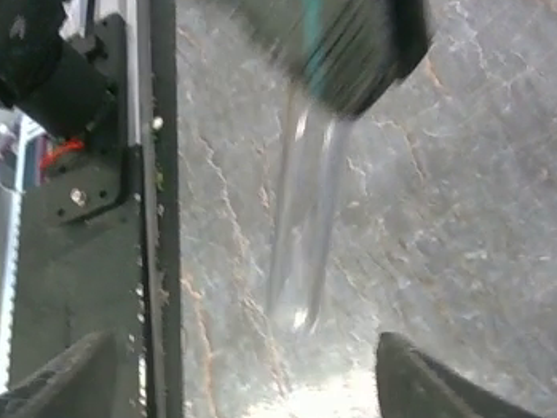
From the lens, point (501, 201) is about 328 mm away.
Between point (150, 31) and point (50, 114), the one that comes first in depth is point (50, 114).
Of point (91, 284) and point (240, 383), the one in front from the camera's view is point (240, 383).
